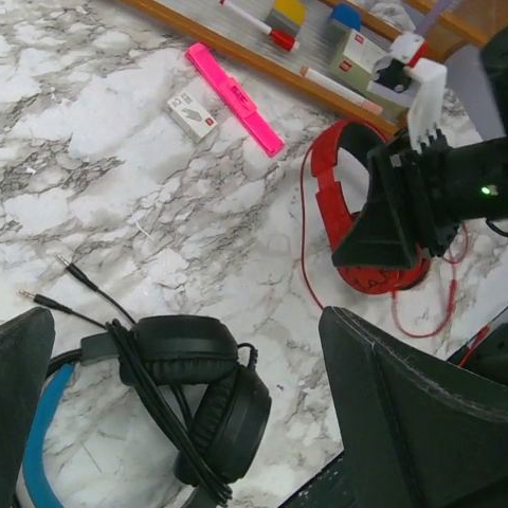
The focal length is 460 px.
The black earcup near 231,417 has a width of 2 inches.
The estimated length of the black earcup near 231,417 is 3 inches.
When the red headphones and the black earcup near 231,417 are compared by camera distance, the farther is the red headphones.
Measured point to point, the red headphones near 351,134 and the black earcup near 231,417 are 13 inches apart.
